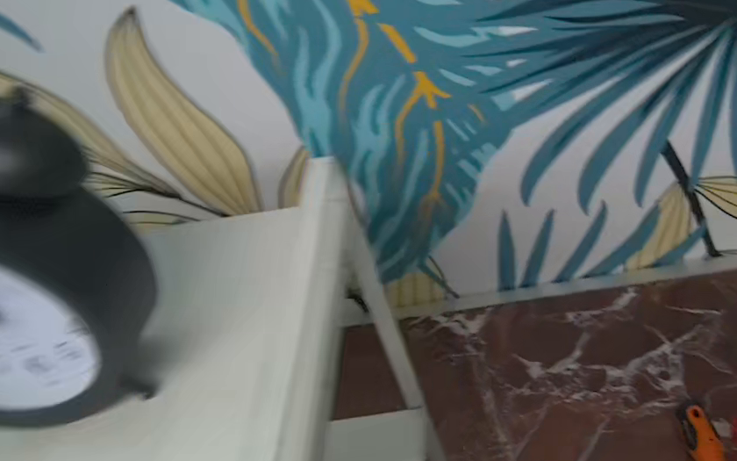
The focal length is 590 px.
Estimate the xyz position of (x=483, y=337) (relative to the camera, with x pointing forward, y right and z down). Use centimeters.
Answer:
(65.6, 13.2, 11.3)

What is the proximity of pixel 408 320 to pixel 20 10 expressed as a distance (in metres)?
0.422

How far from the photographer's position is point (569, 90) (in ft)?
1.867

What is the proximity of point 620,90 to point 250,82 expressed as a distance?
347 millimetres

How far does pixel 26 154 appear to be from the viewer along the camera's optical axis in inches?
8.50

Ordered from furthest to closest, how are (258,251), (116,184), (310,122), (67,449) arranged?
(116,184), (310,122), (258,251), (67,449)

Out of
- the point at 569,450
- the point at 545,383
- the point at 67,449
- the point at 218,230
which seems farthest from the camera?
the point at 545,383

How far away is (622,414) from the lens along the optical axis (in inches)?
20.84

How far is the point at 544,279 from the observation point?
706 millimetres

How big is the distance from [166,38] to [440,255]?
0.321 meters

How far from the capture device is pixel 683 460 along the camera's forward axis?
0.475 meters

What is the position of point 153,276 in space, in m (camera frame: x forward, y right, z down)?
(0.249, -0.075, 0.018)

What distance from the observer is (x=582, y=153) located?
0.604 metres

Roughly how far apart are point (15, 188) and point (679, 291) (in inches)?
24.12

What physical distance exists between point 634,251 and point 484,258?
184mm

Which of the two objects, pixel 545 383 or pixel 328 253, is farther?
pixel 545 383

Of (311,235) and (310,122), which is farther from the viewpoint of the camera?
(310,122)

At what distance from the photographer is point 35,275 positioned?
214mm

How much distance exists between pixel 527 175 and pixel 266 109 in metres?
0.261

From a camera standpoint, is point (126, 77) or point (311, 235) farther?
point (126, 77)

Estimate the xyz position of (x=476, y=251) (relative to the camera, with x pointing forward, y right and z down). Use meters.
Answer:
(0.694, 0.130, 0.023)

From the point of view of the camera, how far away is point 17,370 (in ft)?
0.817

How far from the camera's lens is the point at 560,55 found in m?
0.552
